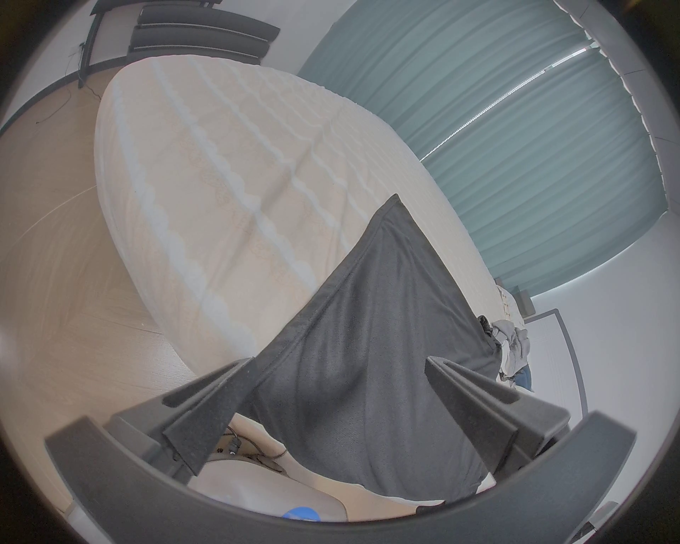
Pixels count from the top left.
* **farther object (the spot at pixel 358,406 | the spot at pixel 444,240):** The spot at pixel 444,240
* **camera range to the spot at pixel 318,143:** 27 cm
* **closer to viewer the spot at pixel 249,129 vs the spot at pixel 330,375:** The spot at pixel 330,375
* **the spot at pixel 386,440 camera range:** 14 cm
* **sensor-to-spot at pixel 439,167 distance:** 127 cm
